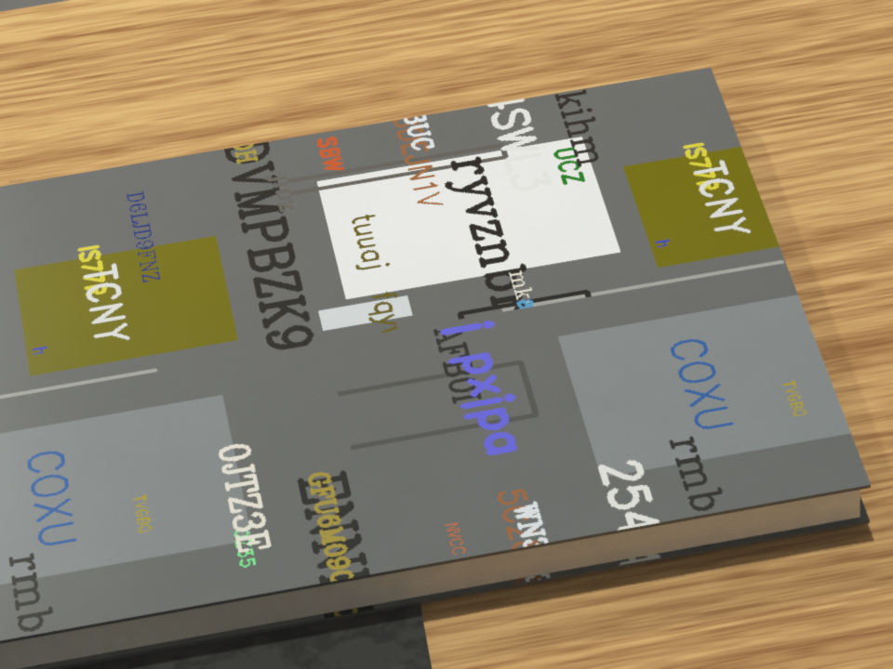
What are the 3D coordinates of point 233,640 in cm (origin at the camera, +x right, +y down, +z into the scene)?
(-4.9, 7.0, 83.5)

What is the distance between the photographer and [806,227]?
928 mm

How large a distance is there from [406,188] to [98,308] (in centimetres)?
8.6

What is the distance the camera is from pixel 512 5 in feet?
3.283

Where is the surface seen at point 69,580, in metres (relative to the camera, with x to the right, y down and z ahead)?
(-0.086, 0.056, 0.834)

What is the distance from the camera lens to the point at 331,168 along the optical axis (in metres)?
0.933

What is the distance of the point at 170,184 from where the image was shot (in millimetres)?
933

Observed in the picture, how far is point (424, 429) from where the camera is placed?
2.830 ft

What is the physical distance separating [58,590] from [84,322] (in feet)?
0.293

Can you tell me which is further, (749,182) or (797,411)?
(749,182)

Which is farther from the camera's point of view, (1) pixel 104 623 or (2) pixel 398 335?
(2) pixel 398 335

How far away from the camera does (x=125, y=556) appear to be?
0.839 meters

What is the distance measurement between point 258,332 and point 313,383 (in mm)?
24

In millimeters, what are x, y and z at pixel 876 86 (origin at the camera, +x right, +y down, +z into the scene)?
(114, -66, 966)

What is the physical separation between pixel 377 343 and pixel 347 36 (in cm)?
13.9

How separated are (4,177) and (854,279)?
0.226 metres

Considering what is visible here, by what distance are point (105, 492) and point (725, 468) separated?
0.145m

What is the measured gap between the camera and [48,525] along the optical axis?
0.847 meters

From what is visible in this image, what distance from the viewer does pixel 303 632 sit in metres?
0.836

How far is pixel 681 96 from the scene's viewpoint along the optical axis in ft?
3.103

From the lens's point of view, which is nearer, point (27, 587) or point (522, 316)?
point (27, 587)
